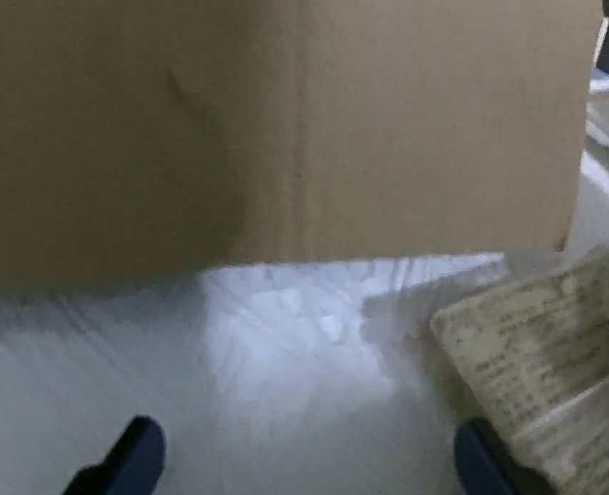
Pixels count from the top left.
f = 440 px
> Not the pixel distance, the real one: how far is the open cardboard box seen at column 209, row 84 from pixel column 22, row 462?
My estimate is 0.125 m.
> Depth reading at pixel column 232, row 102?
That's 0.105 m.
> Can you tell me which is farther away, pixel column 120, row 303 or pixel column 22, row 462?
I think pixel column 120, row 303.
> Which has the lower depth value, pixel column 430, row 193 or the open cardboard box seen at column 209, row 84?
That would be the open cardboard box seen at column 209, row 84.
> Estimate the camera's range to pixel column 567, row 377.
0.109 m.
> Camera distance of pixel column 223, row 135?
Close to 0.108 m.
